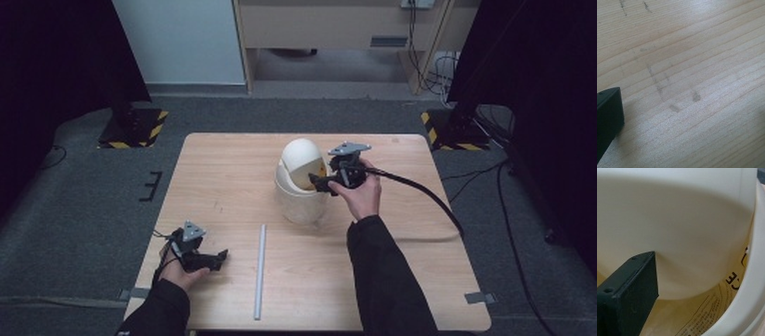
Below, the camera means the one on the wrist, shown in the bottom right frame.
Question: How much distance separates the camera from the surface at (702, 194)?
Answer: The surface at (702, 194) sits about 7.0 cm away.

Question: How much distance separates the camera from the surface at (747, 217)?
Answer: The surface at (747, 217) sits about 7.8 cm away.

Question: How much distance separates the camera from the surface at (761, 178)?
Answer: The surface at (761, 178) sits about 134.8 cm away.

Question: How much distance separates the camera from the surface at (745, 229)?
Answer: The surface at (745, 229) sits about 8.3 cm away.

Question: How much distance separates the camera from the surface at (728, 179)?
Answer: The surface at (728, 179) sits about 6.8 cm away.

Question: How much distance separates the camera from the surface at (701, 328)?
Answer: The surface at (701, 328) sits about 21.3 cm away.

